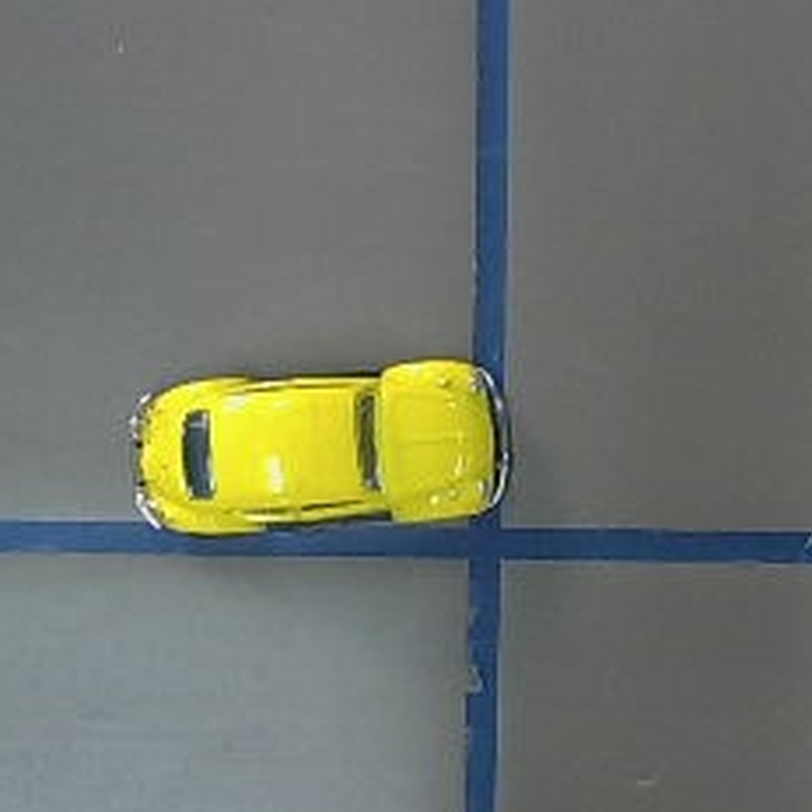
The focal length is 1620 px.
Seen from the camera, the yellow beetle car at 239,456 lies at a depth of 46.5 centimetres.
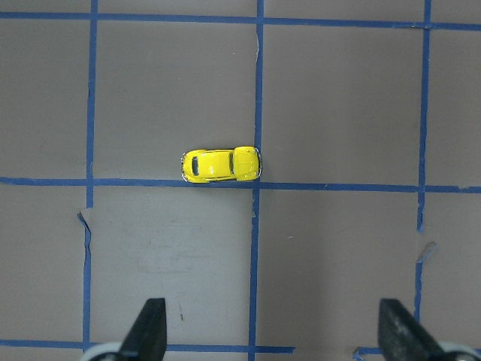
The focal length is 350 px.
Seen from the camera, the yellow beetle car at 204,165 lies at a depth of 46.9 centimetres.
